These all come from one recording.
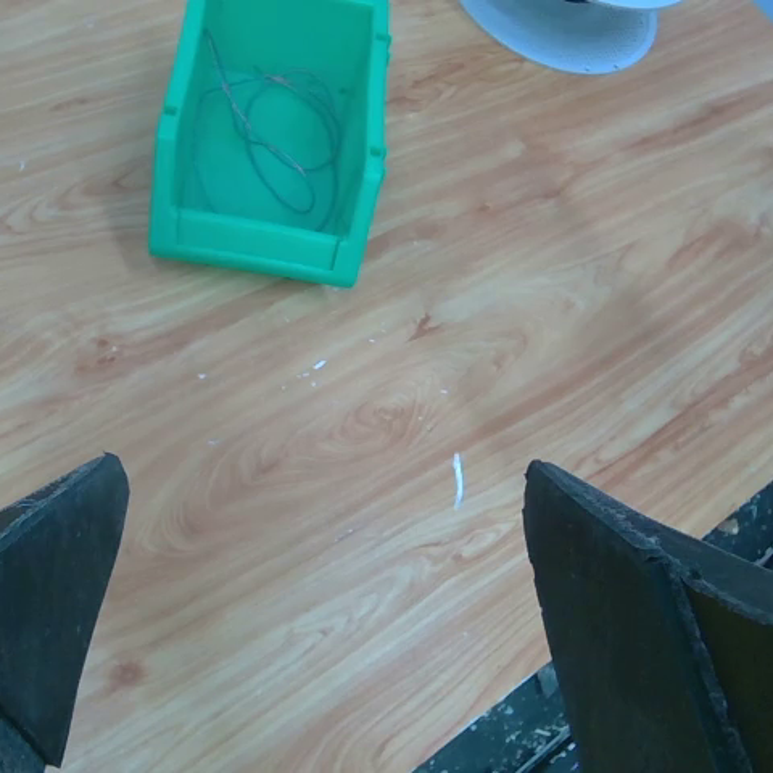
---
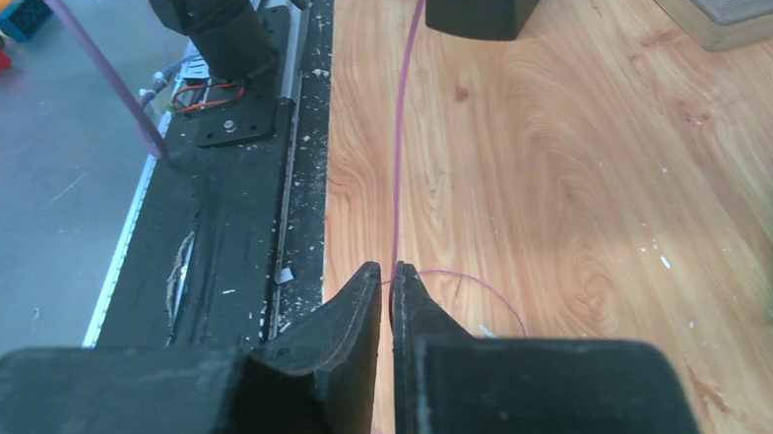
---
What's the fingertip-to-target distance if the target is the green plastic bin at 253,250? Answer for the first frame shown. 26.7 centimetres.
